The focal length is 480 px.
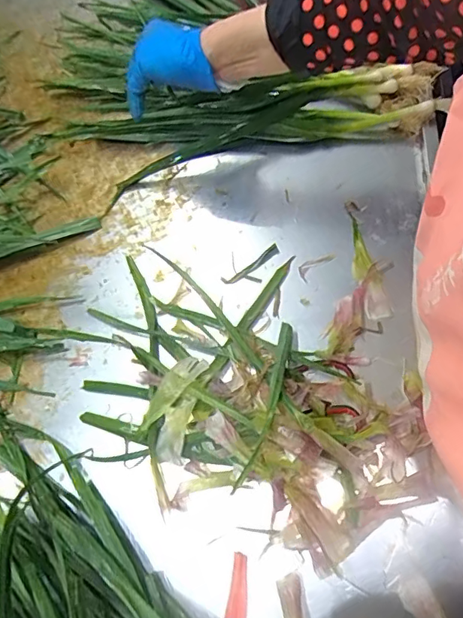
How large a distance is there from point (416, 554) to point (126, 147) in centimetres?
61.3

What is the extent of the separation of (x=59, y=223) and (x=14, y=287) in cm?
9.9

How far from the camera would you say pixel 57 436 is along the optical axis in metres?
0.570

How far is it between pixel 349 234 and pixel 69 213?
372 millimetres

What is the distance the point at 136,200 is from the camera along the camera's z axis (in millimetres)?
652

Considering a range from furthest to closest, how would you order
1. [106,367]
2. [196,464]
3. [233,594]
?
1. [106,367]
2. [196,464]
3. [233,594]

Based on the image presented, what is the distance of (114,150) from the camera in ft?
2.241

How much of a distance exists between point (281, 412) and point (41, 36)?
0.669m

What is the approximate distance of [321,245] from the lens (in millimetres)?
588

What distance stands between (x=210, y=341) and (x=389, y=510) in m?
0.260

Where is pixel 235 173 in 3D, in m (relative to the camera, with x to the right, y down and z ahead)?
(0.008, -0.183, 0.646)

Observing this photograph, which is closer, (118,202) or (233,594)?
(233,594)

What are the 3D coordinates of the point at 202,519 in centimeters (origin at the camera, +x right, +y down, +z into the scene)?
(-2.8, 21.9, 51.1)

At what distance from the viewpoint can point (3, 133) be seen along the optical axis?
0.709 m

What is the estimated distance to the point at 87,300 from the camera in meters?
0.620

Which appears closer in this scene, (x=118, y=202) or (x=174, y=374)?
(x=174, y=374)

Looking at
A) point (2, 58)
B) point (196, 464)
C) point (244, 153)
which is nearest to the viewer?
point (196, 464)

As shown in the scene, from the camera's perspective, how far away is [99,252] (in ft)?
2.097

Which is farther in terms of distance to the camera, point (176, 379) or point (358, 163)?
point (358, 163)

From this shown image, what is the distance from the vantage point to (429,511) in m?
0.468

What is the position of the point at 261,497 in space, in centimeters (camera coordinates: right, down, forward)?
(3.3, 19.6, 50.1)

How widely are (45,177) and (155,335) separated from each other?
281mm

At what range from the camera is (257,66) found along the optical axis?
49.6cm
